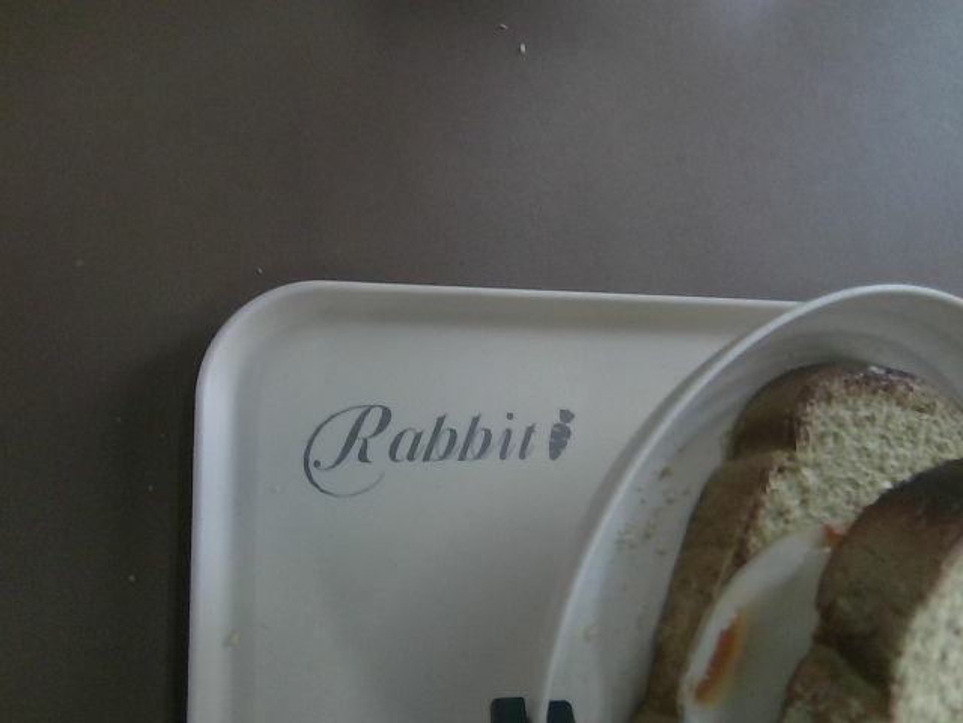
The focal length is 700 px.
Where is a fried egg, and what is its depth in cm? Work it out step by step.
Position in the image: (753, 633)
Edges: (715, 602), (810, 645)
Size in pixels = √((810 - 715)² + (645 - 602)²) = 104 px
Real size ≈ 2.2 cm
Distance from the camera = focal length × real size / size in pixels = 700 × 2.2 / 104 = 14.8 cm
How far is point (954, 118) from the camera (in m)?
0.319
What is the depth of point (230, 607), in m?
0.206
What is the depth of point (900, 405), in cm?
18.4
